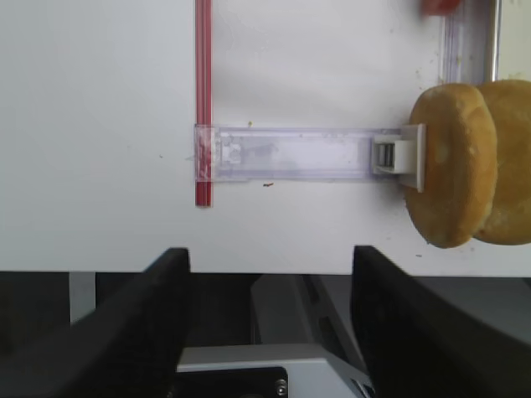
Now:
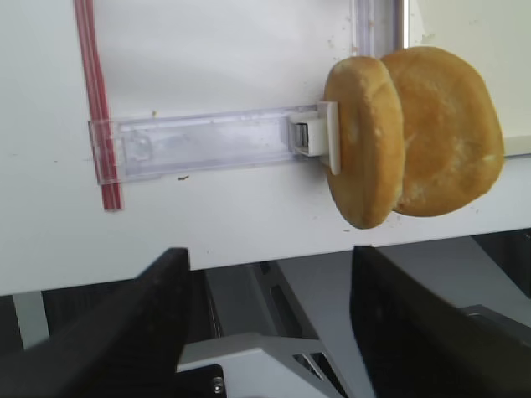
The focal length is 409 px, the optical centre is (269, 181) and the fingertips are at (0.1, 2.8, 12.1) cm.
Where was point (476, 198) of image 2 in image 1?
out of view
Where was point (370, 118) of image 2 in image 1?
[464, 137]
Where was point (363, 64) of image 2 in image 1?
[458, 89]
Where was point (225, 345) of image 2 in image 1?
[288, 351]
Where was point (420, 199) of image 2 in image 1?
[503, 226]
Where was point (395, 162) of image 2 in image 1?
[488, 180]
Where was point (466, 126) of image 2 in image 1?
out of view
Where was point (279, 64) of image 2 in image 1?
[368, 88]
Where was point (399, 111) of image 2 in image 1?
[493, 133]
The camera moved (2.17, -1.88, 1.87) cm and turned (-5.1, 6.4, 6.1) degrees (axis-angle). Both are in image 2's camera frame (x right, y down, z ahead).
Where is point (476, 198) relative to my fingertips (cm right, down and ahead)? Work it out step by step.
Same point in image 1: out of view, so can't triangulate
Estimated depth ~ 20.7 cm
Right of the camera = (x - centre x) * depth / focal length = (476 - 269) * 20.7 / 409 = 10.5 cm
Down from the camera = (y - centre y) * depth / focal length = (198 - 181) * 20.7 / 409 = 0.9 cm
Offset = (right, down, depth) - fingertips = (10.5, 0.9, 20.7) - (0.1, 2.8, 12.1) = (10.4, -1.9, 8.6) cm
If I closed now, would that point be between the fingertips? no
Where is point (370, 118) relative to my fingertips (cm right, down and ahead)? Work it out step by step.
Same point in image 1: (464, 137)
Lens distortion: small
Without the rotation = (464, 137) rotated by (5.1, -6.4, -6.1) degrees = (406, 85)
Disparity in x = 406 - 370 = 36 px
Pixels from centre = 406 - 269 = 137 px
Depth = (focal length * move right - pixels from centre * move ahead) / disparity = (409 * 2.17 - 137 * 1.87) / 36 = (887.53 - 256.19) / 36 = 631.34 / 36 = 17.5 cm
Right of the camera = (x - centre x) * depth / focal length = (370 - 269) * 17.5 / 409 = 4.3 cm
Down from the camera = (y - centre y) * depth / focal length = (118 - 181) * 17.5 / 409 = -2.7 cm
Offset = (right, down, depth) - fingertips = (4.3, -2.7, 17.5) - (0.1, 2.8, 12.1) = (4.2, -5.5, 5.4) cm
If I closed now, would that point be between the fingertips? no
